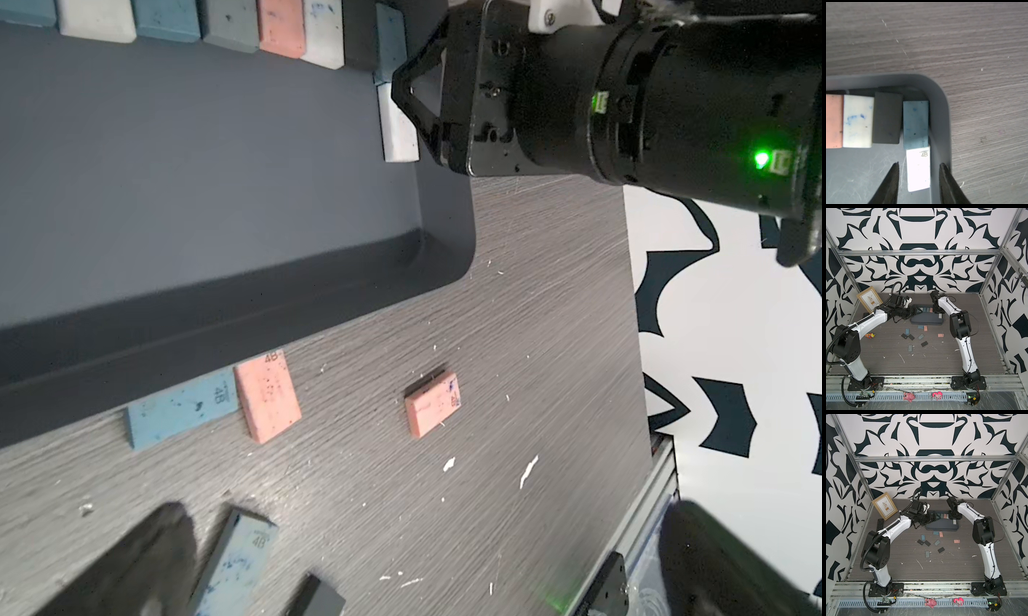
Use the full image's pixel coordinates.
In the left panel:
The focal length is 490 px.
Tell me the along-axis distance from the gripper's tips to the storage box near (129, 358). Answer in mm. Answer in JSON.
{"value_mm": 97}

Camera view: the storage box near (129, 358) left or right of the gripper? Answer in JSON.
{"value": "left"}

